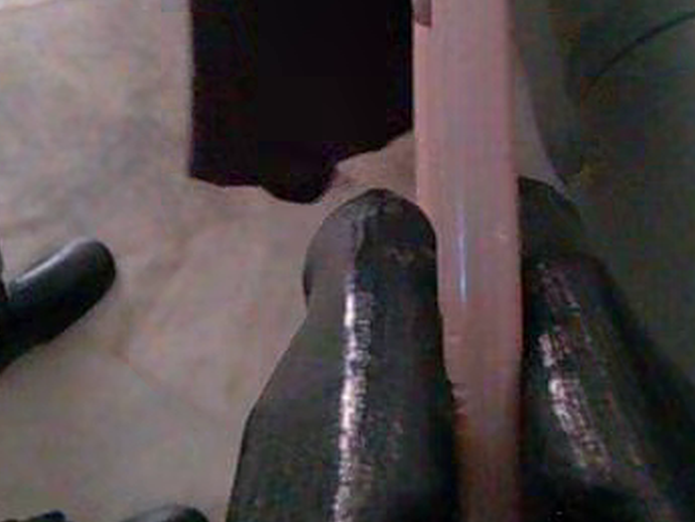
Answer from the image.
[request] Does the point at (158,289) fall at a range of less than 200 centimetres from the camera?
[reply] yep
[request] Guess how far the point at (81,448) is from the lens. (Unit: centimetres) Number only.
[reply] 76.8
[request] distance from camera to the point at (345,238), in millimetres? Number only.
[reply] 73
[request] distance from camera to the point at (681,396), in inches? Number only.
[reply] 2.5
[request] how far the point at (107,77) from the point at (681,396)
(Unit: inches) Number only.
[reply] 34.4
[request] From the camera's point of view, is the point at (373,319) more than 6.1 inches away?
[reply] nope
